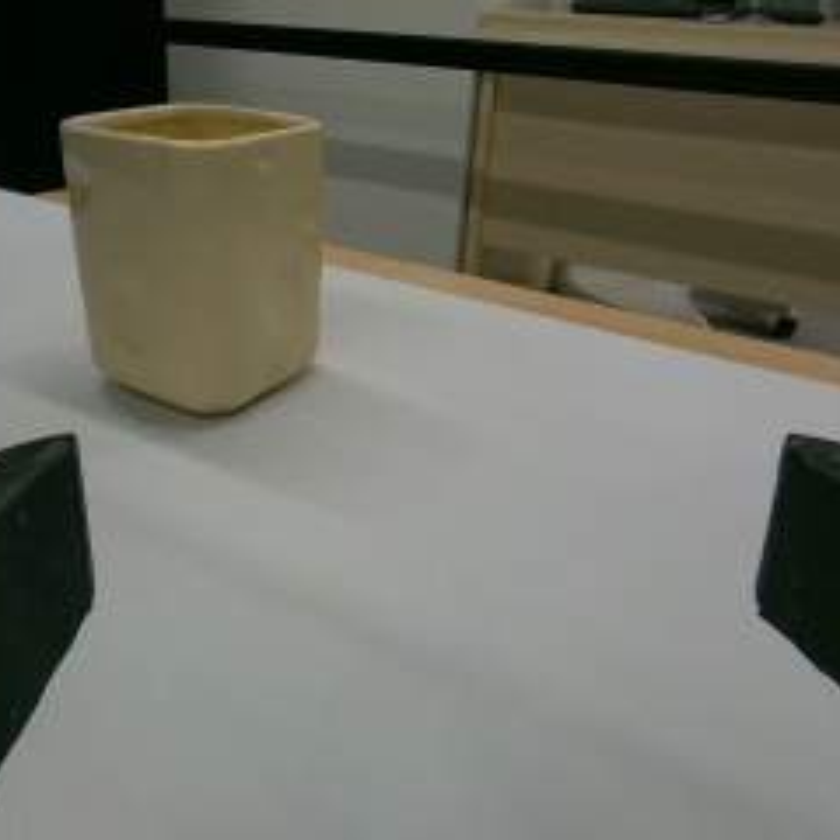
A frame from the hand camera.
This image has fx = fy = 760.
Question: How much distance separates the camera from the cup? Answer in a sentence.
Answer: The camera is 27.2 cm from the cup.

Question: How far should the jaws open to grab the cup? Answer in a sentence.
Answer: I'd estimate 9.6 cm.

